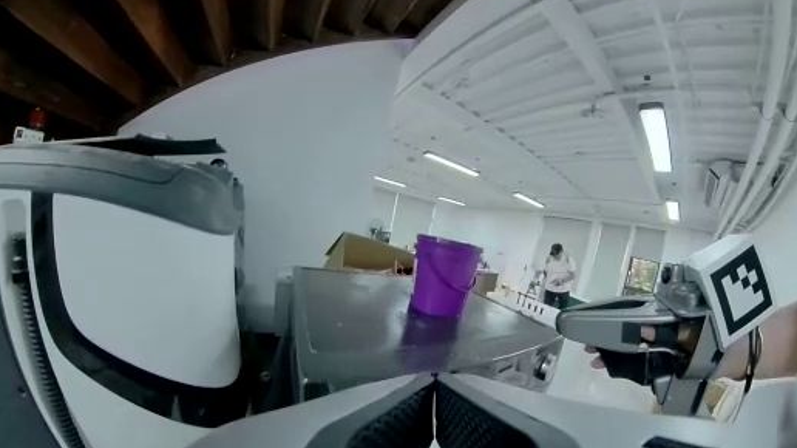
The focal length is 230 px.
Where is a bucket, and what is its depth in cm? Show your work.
Position in the image: (442, 272)
Opposite edges: (414, 273), (472, 285)
Apparent size = √((472 − 414)² + (285 − 273)²) = 59 px
Physical size ≈ 13.3 cm
Depth = focal length × physical size / apparent size = 230 × 13.3 / 59 = 51.8 cm
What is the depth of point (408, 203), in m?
7.183
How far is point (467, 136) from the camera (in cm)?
331.1
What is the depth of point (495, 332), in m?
0.476
